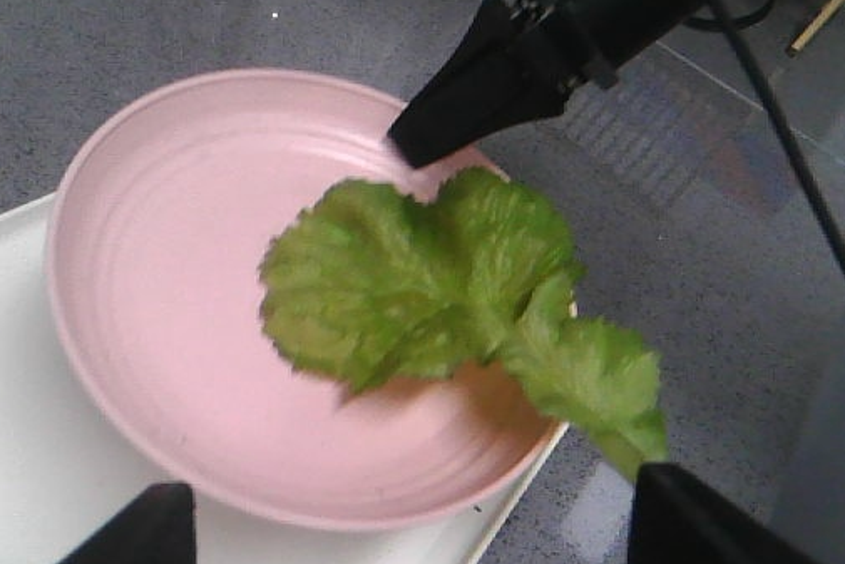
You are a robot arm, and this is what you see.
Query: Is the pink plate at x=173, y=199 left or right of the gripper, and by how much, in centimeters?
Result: Just about 9.1 centimeters to the left.
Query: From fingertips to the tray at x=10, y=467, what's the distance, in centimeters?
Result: Roughly 25.0 centimeters.
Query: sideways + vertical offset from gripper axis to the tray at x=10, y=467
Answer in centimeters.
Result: Shift 14.9 centimeters to the left and 9.7 centimeters down.
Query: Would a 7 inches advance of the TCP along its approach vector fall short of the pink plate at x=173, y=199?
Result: Yes
